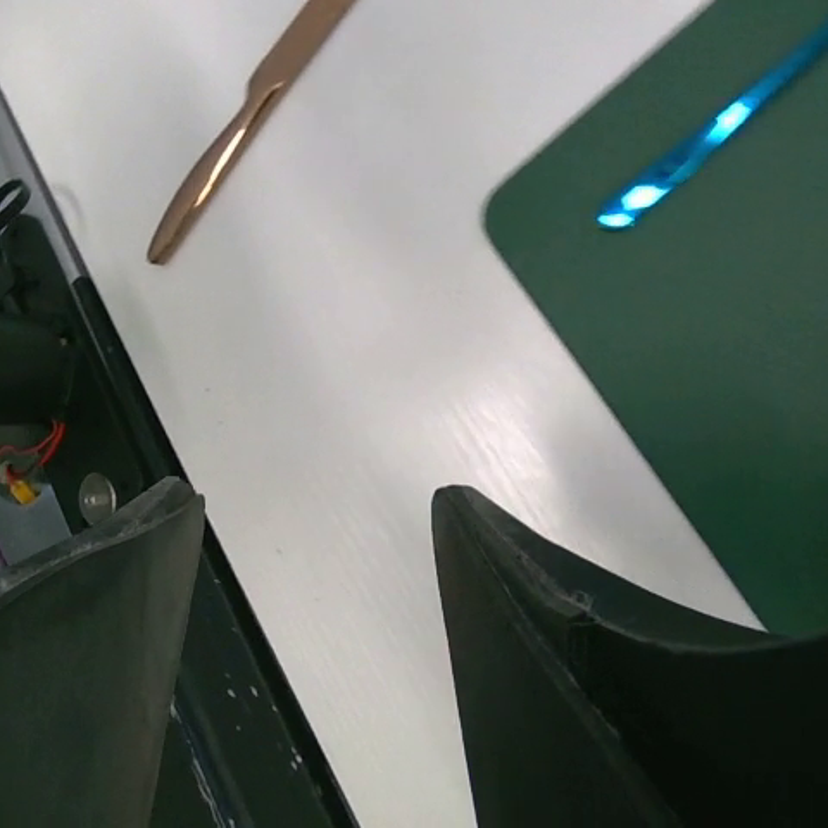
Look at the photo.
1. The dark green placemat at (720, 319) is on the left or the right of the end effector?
Right.
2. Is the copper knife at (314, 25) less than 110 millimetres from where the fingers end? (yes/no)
No.
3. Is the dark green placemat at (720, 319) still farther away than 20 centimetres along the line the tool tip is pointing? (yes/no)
No.
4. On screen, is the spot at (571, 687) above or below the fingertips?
Below.
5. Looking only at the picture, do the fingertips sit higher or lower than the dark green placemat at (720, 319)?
Lower.
